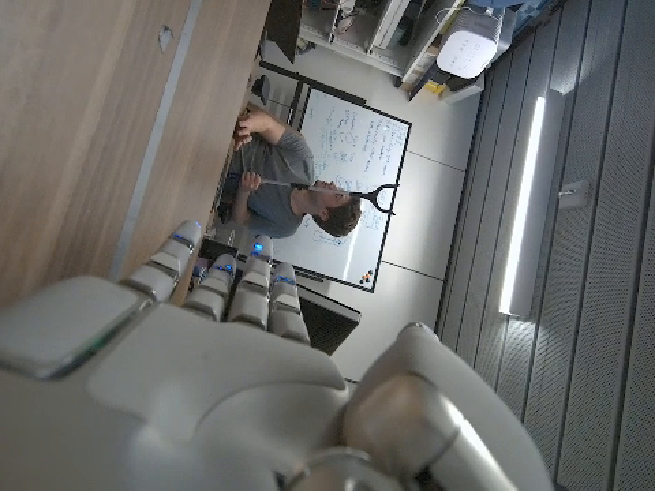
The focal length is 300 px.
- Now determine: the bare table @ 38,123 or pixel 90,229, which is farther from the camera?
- Pixel 90,229.
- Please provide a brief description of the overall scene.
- The photo shows an indoor room viewed sideways, with a pale robotic hand in the foreground next to a wooden surface. A person with dark hair and a grey shirt is in front of a whiteboard covered in handwriting, holding a thin tool with a dark forked end. Shelves, a white device and a ceiling with a long bright light are also visible.
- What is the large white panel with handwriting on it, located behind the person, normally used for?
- It is normally used for writing and drawing notes or diagrams that can be wiped off afterwards.
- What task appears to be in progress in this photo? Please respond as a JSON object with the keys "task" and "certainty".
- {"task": "a robotic hand is positioned beside a wooden surface while a person nearby holds a thin tool with a dark forked end", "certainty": "low"}
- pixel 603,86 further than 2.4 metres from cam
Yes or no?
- No.
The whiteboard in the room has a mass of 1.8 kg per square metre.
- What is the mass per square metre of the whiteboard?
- The whiteboard has a mass of 1.8 kg per square metre.
